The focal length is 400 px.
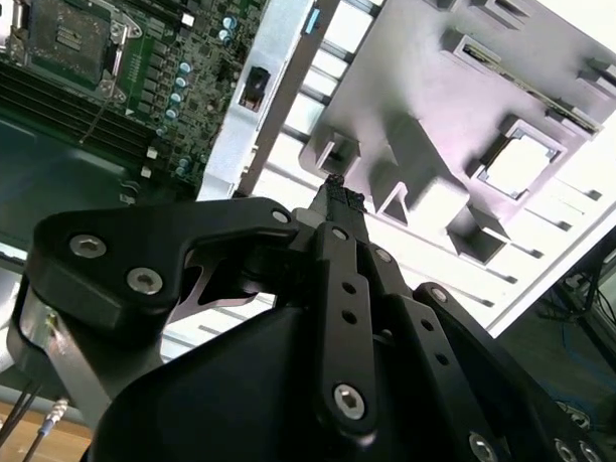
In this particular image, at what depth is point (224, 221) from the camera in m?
0.100

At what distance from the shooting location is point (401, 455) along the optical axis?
0.217ft

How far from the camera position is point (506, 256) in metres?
0.432

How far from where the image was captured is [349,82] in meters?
0.339

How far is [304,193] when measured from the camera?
40.0cm

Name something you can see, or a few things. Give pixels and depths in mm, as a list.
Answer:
- cpu (519, 164): 353 mm

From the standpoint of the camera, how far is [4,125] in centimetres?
34.1

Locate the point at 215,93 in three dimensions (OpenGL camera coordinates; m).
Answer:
(-0.077, 0.115, -0.332)

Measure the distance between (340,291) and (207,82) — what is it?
288mm

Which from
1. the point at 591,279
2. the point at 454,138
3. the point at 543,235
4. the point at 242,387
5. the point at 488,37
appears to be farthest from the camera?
the point at 591,279

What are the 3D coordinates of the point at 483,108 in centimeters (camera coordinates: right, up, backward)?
(15.2, 10.6, -34.4)

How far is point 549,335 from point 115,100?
1.783 metres

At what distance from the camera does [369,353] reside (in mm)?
76

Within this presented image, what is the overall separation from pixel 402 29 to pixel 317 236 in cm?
26.5

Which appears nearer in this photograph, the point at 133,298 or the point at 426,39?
the point at 133,298

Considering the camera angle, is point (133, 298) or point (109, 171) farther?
point (109, 171)

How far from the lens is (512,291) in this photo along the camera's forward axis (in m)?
0.457

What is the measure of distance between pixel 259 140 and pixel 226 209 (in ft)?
0.840
